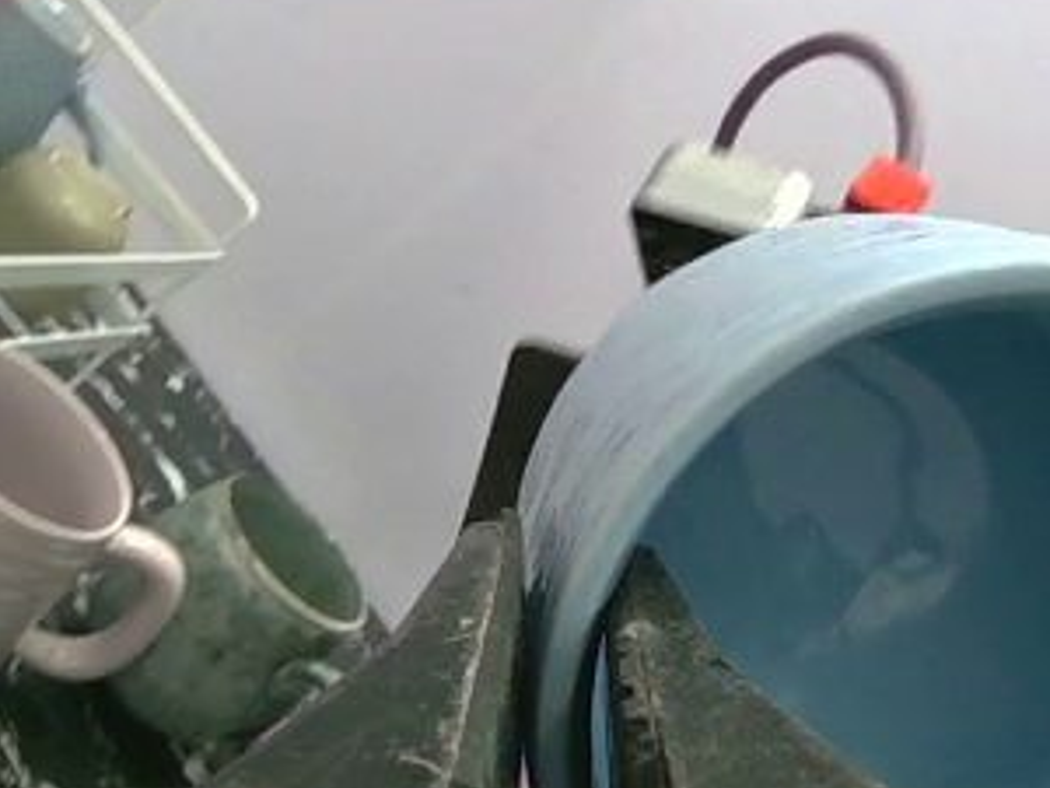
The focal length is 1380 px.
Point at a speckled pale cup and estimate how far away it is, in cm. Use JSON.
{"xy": [271, 604], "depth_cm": 51.0}
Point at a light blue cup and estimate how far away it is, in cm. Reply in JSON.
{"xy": [1048, 520], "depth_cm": 18.6}
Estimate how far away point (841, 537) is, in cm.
19.5
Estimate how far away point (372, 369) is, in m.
0.85
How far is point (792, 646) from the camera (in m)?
0.19
